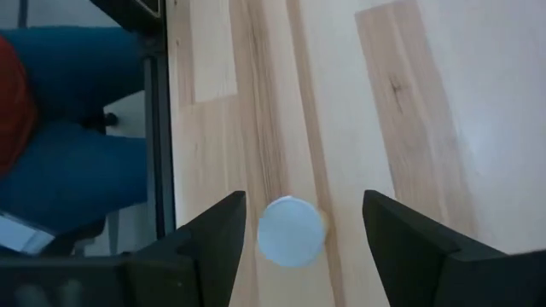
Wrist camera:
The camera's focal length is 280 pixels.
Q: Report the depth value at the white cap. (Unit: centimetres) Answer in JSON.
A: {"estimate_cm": 10.8}
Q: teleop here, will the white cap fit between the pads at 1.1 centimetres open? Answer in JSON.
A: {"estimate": false}
